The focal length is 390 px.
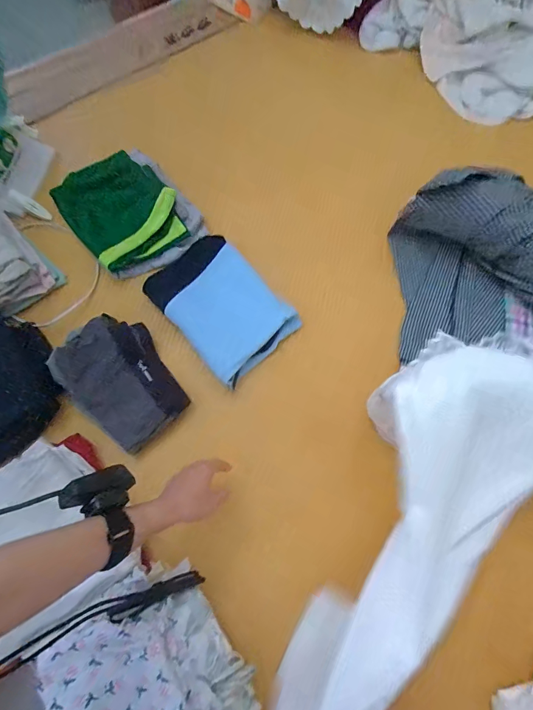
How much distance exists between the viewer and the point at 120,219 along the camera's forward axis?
32.24 inches

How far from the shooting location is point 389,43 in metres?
0.988

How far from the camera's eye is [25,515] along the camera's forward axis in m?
0.366

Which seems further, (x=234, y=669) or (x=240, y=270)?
(x=240, y=270)

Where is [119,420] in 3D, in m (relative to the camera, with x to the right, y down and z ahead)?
(-0.250, 0.111, 0.661)

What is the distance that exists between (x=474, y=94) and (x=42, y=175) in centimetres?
100.0

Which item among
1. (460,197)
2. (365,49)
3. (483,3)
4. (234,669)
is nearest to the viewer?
(234,669)

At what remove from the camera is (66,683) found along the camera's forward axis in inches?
18.32

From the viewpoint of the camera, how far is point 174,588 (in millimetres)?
529

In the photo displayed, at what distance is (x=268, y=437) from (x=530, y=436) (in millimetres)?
365

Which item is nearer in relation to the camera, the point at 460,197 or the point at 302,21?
the point at 460,197

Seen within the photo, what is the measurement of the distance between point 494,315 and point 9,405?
93.7 cm

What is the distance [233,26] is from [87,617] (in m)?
1.297

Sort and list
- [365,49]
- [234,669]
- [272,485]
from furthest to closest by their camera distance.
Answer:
[365,49] → [272,485] → [234,669]

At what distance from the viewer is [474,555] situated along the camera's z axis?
529mm

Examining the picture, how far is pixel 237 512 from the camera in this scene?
0.614 meters

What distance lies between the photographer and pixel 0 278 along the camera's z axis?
26.82 inches

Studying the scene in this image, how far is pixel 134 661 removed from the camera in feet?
1.524

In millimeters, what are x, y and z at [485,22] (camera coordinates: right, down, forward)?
(496, -754, 881)

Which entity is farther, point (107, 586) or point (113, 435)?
point (113, 435)

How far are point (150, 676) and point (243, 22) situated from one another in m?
1.355

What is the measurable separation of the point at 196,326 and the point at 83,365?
206mm

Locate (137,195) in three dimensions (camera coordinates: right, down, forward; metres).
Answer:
(-0.273, -0.337, 0.820)
